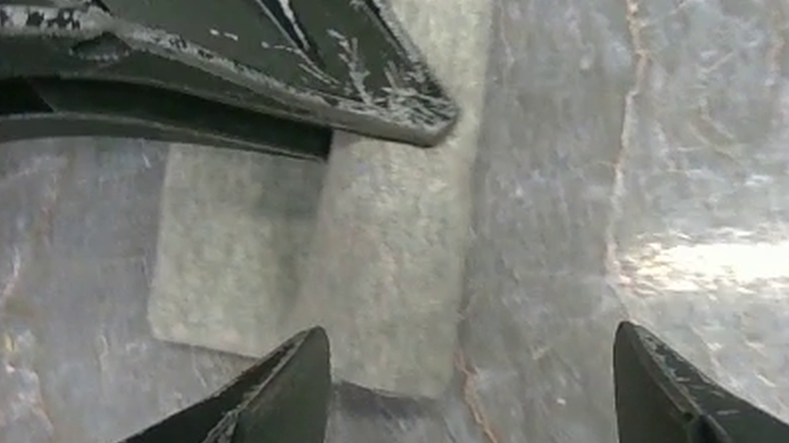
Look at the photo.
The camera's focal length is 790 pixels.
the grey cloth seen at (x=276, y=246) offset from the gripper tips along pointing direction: 2 inches
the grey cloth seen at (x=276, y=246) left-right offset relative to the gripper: Left 2 inches
